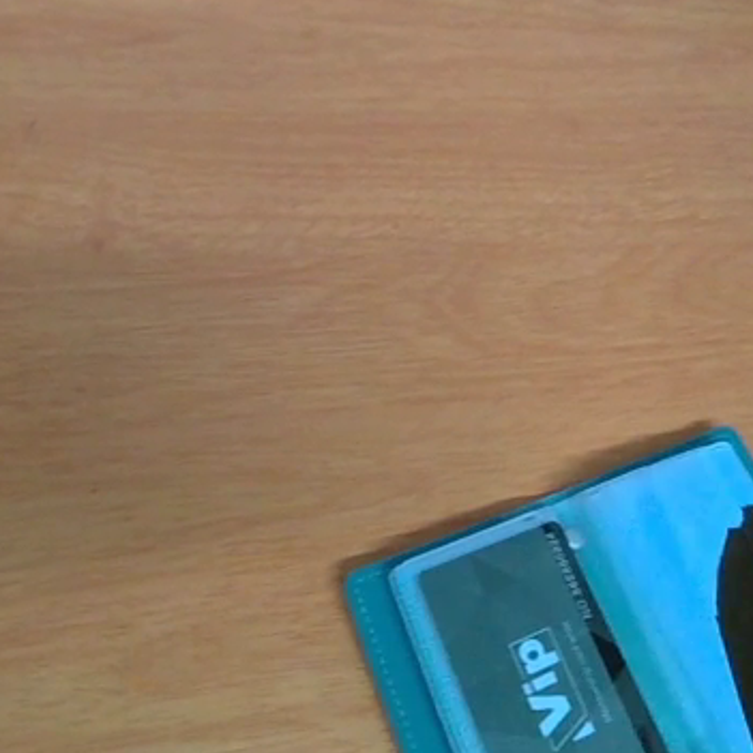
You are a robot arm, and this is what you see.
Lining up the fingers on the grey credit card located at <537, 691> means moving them 0.060 m right and 0.147 m down.
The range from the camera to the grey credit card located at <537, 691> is 0.243 m.
